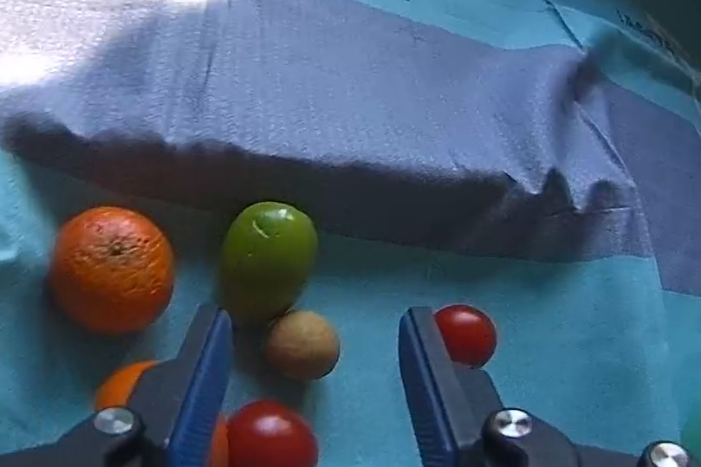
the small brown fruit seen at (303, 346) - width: 0.025 meters
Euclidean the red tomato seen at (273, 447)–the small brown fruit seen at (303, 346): 0.037 meters
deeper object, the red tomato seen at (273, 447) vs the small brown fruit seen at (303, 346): the small brown fruit
